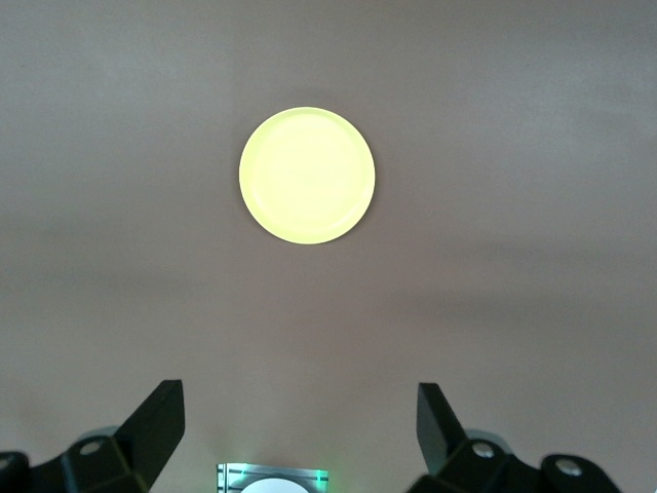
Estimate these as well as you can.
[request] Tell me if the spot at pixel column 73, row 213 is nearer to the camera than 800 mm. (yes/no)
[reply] yes
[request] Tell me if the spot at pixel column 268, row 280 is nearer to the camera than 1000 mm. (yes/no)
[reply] yes
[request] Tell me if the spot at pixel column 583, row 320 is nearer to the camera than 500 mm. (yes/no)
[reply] no
